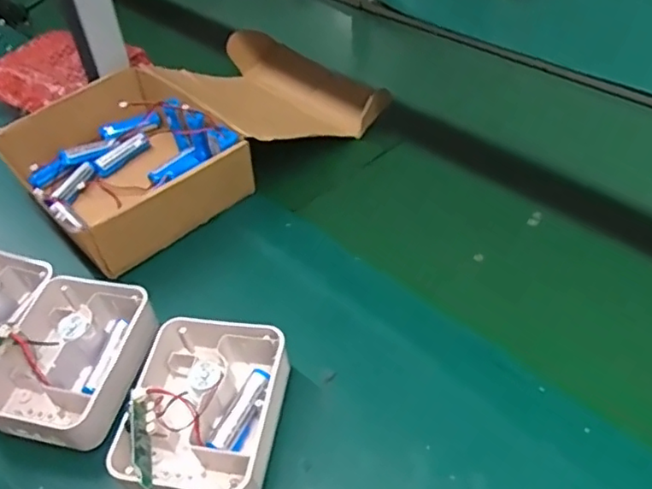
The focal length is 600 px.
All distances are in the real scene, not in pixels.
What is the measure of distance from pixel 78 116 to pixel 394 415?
47.2 cm

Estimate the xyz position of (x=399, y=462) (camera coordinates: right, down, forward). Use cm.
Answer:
(5.0, 14.9, 41.0)

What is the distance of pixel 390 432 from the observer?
428 millimetres

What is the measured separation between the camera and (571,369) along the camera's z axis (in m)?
0.464

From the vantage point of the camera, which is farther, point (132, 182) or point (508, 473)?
point (132, 182)

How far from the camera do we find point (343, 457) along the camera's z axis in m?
0.417

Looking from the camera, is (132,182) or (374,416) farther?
(132,182)

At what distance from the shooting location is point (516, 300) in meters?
0.518

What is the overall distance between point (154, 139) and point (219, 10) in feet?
2.316

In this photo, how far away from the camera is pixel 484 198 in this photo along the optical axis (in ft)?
2.059

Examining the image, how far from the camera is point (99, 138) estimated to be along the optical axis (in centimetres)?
68.2

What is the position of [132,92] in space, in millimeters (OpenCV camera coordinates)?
(-220, -172, 684)

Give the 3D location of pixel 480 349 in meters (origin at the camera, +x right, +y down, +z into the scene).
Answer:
(0.122, 0.083, 0.483)

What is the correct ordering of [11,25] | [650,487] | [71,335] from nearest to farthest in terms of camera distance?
[650,487] → [71,335] → [11,25]

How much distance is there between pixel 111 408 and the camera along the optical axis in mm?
433

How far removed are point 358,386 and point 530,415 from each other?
12.3 centimetres

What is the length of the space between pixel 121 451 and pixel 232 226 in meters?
0.266

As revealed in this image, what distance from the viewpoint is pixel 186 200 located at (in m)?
0.553

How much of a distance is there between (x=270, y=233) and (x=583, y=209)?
0.314 m

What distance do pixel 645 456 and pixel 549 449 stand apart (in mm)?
61

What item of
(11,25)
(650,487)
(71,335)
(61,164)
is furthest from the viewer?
(11,25)

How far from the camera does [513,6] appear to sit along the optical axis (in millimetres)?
953

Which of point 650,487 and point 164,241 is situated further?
point 164,241
